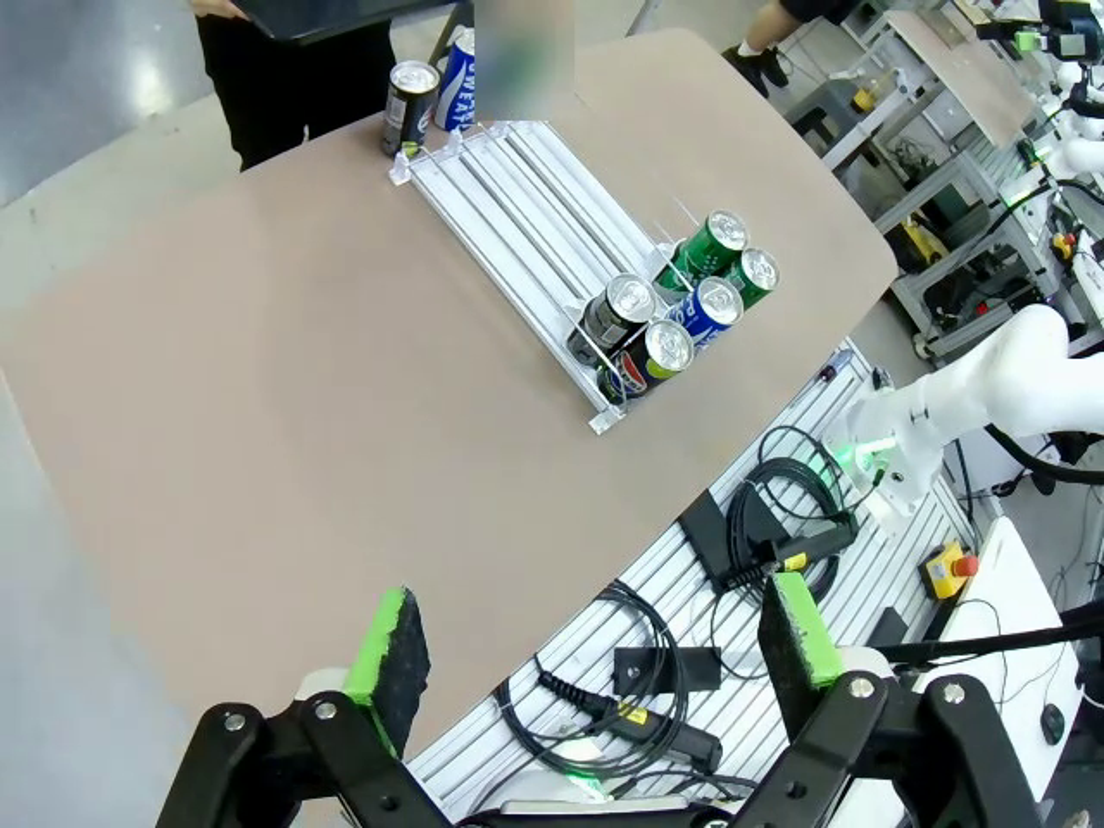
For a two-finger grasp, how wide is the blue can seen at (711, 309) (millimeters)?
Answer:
Best guess: 64 mm.
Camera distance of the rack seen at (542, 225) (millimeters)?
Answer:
The rack seen at (542, 225) sits about 707 mm away.
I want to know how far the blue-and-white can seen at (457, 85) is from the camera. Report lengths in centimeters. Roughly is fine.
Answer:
Its depth is about 64 cm.
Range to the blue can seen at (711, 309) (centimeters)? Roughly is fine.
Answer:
58 cm, roughly.
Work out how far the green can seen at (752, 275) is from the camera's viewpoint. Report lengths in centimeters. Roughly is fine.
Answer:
Its depth is about 61 cm.
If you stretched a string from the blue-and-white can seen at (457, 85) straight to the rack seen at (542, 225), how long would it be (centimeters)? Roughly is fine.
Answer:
Close to 19 cm.
